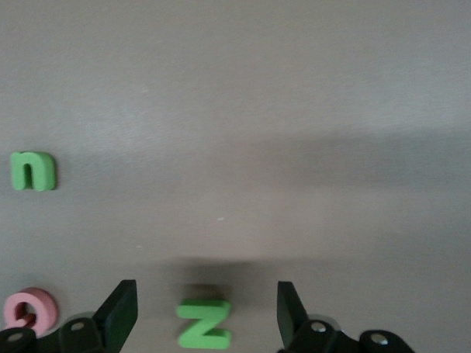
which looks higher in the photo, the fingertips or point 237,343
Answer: the fingertips
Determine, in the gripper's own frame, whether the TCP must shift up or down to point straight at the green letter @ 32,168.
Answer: up
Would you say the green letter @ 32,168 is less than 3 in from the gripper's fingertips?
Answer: no
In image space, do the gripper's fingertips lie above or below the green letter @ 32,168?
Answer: below
